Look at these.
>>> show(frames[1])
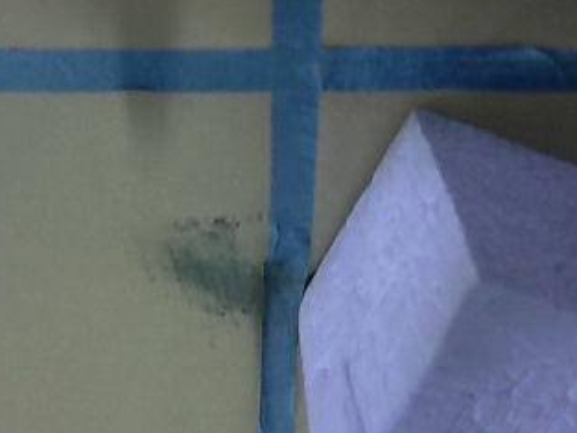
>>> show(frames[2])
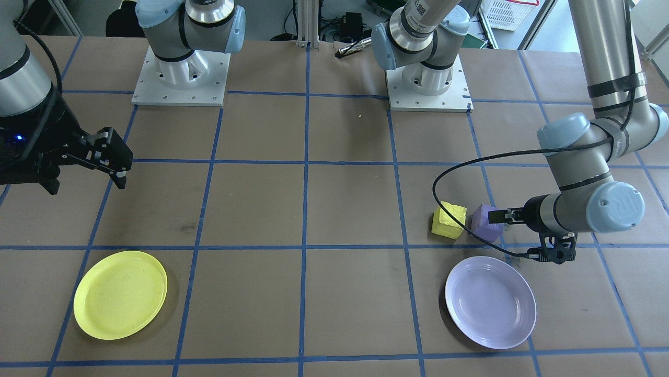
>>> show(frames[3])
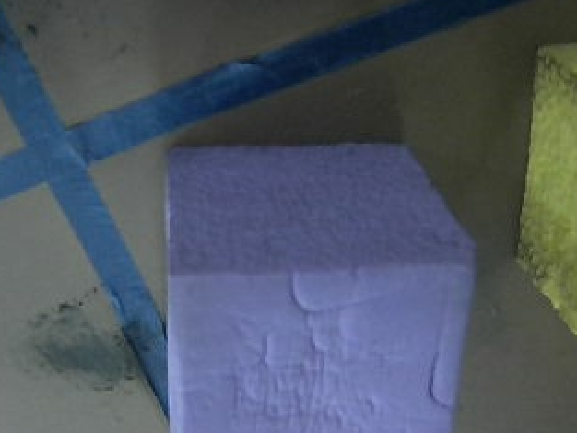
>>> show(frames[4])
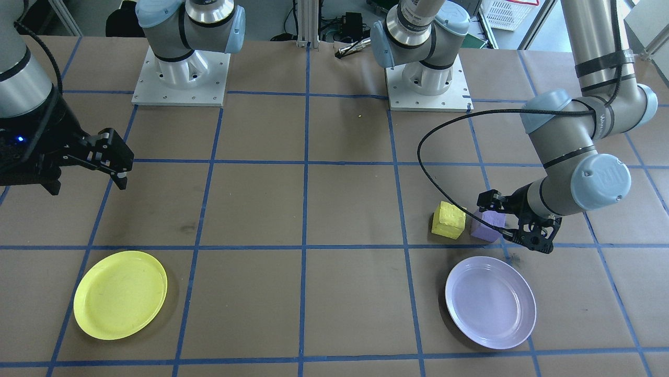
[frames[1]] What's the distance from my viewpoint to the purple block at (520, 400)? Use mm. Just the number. 147
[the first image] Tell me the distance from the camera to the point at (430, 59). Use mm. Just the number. 175
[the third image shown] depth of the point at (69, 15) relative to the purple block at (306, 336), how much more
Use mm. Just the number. 25
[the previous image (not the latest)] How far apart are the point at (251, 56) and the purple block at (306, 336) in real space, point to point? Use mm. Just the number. 69
